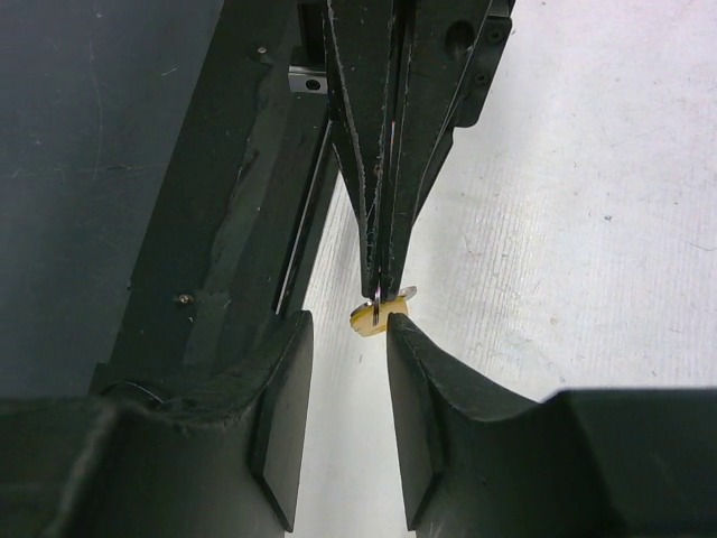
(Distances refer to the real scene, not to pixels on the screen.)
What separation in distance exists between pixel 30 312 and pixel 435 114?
42.0 cm

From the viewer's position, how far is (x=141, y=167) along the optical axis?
40.7 centimetres

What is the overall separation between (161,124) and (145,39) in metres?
0.101

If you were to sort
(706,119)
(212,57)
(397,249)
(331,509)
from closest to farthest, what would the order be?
(397,249)
(331,509)
(706,119)
(212,57)

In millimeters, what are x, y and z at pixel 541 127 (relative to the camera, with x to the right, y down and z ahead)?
(155, -117, 367)

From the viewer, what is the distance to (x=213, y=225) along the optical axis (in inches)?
15.17

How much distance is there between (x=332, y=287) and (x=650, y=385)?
24.6cm

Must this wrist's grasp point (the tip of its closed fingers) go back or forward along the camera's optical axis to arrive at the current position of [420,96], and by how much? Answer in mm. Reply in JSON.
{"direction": "back", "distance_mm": 26}

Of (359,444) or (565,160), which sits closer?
(359,444)

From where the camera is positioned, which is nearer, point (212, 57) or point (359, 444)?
point (359, 444)

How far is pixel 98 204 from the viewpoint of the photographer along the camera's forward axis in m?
0.405

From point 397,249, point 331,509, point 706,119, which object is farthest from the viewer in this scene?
point 706,119

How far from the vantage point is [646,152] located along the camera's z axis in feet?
1.152

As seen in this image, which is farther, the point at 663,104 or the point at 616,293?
the point at 663,104

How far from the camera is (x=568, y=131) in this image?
14.31 inches

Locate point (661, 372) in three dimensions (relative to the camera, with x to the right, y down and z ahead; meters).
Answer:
(0.221, 0.076, 0.316)

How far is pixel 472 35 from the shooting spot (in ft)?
0.386

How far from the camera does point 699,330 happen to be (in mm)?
319

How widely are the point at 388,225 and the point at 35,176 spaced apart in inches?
17.05

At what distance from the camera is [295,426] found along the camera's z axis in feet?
0.333

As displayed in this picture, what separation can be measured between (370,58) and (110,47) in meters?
0.442

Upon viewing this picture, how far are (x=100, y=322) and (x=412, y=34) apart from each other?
1.218ft

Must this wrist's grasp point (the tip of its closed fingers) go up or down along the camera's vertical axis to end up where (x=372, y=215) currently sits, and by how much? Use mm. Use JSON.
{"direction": "up", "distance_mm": 35}

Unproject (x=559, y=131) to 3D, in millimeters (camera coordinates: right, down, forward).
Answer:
(169, -113, 364)

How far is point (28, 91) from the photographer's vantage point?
444mm

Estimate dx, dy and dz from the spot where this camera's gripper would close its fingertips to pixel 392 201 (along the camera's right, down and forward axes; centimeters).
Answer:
(1.4, -3.9, -1.4)

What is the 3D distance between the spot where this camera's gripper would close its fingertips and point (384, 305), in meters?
0.014
